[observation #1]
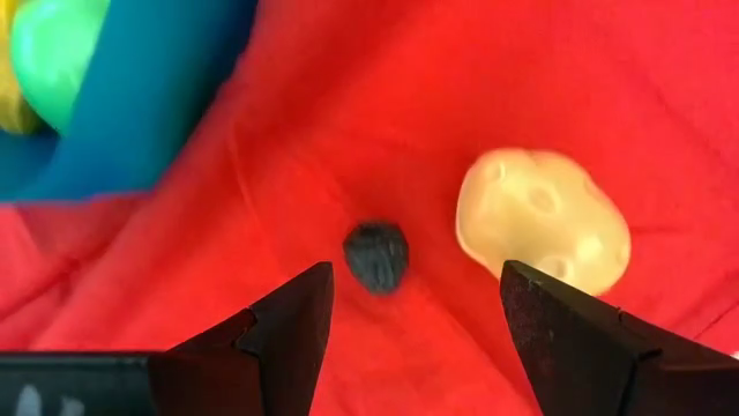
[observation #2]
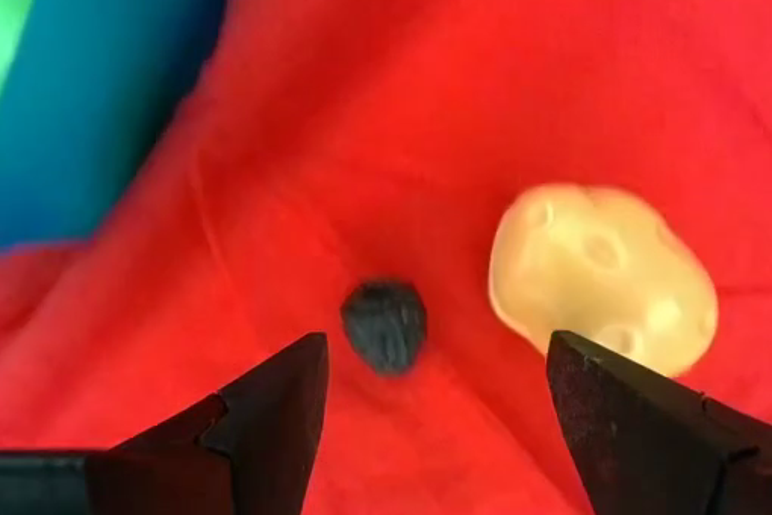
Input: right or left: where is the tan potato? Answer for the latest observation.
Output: right
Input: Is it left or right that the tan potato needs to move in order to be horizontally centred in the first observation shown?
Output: left
